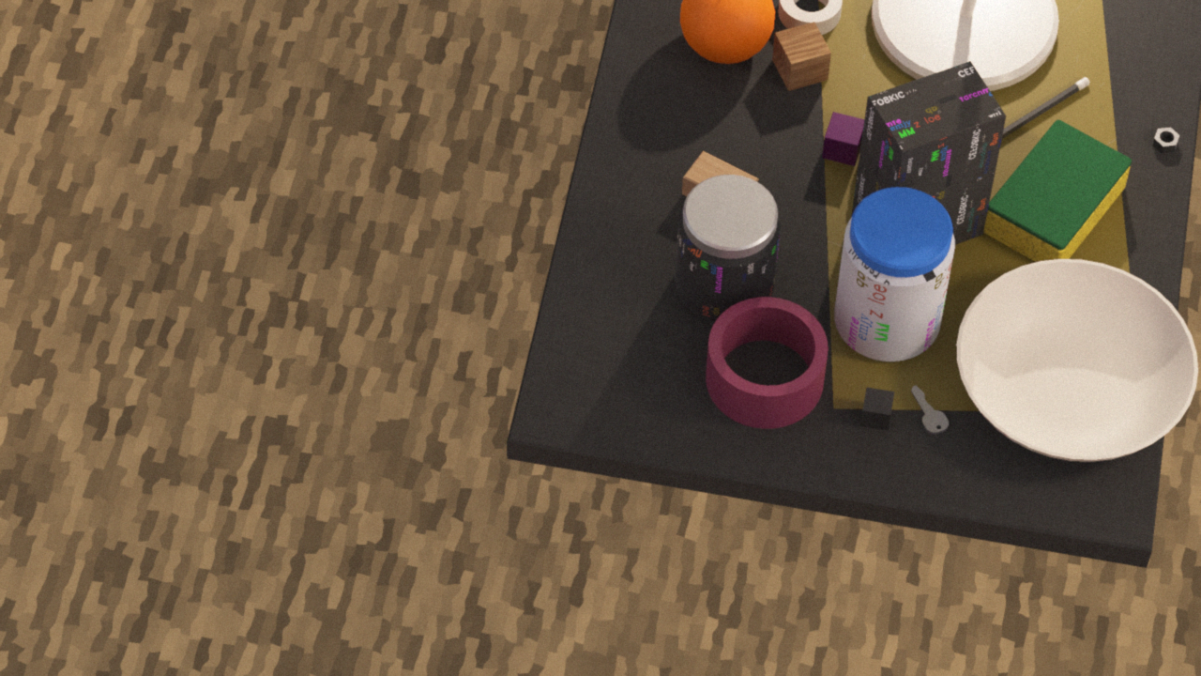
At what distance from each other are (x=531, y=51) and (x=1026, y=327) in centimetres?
131.0

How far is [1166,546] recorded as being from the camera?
346.6cm

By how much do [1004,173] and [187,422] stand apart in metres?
1.147

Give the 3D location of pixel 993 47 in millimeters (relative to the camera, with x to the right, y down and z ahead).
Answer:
(342, -253, 2799)

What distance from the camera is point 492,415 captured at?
11.633ft

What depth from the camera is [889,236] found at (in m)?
2.541

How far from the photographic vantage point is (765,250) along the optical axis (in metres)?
2.588

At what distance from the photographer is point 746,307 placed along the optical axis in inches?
102.52

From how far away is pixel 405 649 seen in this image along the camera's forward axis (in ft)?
11.092

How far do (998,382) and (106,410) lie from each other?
126.9 cm

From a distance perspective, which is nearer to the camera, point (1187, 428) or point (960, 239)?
point (960, 239)

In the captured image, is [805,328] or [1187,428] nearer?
[805,328]

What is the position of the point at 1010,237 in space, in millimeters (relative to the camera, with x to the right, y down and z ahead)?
(343, -84, 2687)

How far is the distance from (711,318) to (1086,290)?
31.0 cm

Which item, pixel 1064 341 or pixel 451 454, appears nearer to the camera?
pixel 1064 341

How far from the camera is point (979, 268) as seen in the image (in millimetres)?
2688

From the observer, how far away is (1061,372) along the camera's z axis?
2626 millimetres
